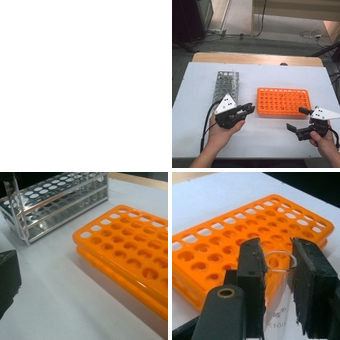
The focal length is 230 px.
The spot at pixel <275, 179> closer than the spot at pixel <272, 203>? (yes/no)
No.

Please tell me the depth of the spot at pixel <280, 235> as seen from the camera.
30.7 centimetres.

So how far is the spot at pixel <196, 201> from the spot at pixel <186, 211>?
4.5 centimetres.

